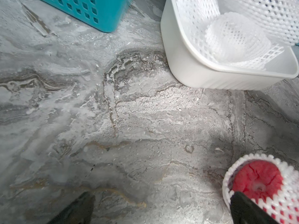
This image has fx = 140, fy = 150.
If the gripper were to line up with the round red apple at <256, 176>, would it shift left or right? From what I can see, right.
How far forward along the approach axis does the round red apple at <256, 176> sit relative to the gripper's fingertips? I'd say 4.6cm.
